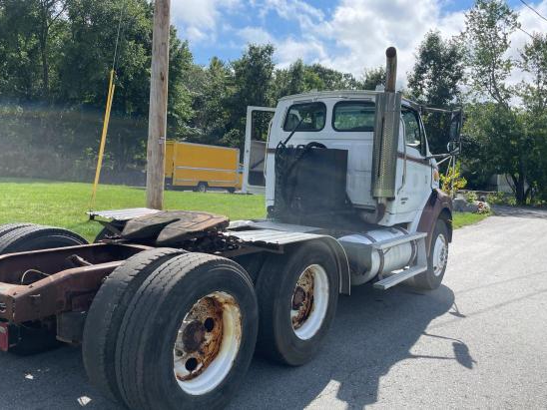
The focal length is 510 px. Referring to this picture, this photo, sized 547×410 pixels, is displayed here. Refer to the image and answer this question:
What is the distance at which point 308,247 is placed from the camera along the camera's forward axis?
14.3 feet

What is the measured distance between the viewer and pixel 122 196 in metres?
17.2

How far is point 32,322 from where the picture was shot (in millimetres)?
3527

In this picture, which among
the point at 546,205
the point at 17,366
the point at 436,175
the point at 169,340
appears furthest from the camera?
the point at 546,205

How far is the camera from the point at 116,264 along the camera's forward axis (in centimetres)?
347

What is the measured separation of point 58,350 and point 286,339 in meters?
1.95

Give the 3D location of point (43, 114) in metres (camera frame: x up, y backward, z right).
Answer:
(6.07, -33.94, -15.37)

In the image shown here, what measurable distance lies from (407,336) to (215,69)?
4675cm

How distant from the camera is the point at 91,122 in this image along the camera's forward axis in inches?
1370

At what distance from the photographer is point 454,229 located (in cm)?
1497

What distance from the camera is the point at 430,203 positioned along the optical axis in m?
7.20

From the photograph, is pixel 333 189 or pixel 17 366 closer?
pixel 17 366

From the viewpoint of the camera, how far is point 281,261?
418cm

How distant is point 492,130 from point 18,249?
30257mm

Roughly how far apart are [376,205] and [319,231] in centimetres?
100

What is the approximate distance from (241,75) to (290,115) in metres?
35.6

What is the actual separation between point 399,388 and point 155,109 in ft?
18.5

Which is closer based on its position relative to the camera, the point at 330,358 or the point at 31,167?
the point at 330,358

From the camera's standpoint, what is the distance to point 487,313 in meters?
6.21

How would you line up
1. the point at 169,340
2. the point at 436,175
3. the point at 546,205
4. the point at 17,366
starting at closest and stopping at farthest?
1. the point at 169,340
2. the point at 17,366
3. the point at 436,175
4. the point at 546,205

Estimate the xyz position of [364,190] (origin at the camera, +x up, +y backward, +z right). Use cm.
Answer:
(18, -613, 110)

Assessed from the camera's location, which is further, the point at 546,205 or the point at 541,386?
the point at 546,205

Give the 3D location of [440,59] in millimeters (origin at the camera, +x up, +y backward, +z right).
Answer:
(10195, -35640, 11695)
